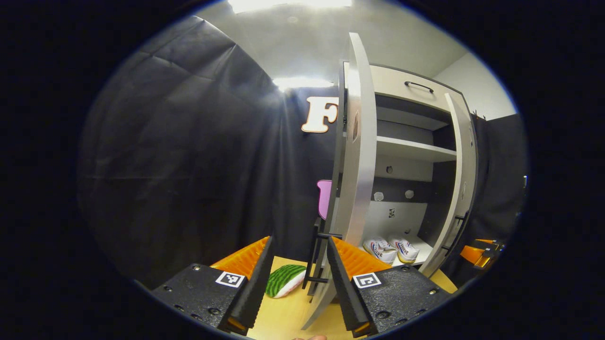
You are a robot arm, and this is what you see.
Is point <408, 144> more distant from the camera than 80 cm? Yes or no? -> no
Could you estimate how far point <326, 79> is from the camera? -> around 91.5 cm
Could you estimate how far point <393, 236> is from the camera? -> around 54.3 cm
Does point <331, 133> appear closer to the camera than point <244, 140> in this picture? Yes or no? -> no
